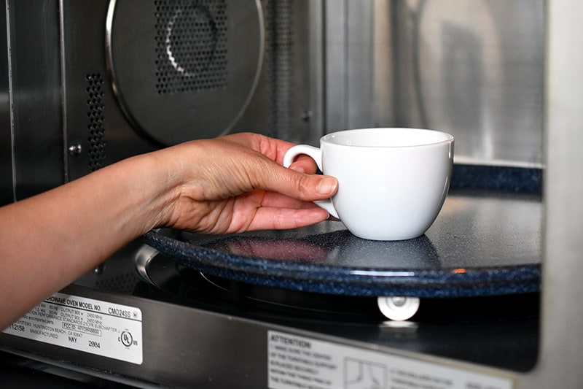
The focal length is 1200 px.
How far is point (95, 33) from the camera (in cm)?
91.0
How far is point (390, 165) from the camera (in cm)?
78.8
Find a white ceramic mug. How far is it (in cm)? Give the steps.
Location: (384, 179)
Opposite edges: (283, 164), (448, 186)
Span in the image = √((448 − 283)² + (186 − 164)²) = 166 px
Physical span ≈ 11.2 cm
Depth = focal length × physical span ÷ span in the image = 1200 × 11.2 ÷ 166 = 81.0 cm
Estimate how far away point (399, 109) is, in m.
1.15
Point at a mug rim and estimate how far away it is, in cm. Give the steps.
Location: (337, 133)
Opposite edges: (320, 139), (452, 137)
Span in the image = √((452 − 320)² + (139 − 137)²) = 132 px
Physical span ≈ 9.3 cm
Depth = focal length × physical span ÷ span in the image = 1200 × 9.3 ÷ 132 = 84.5 cm
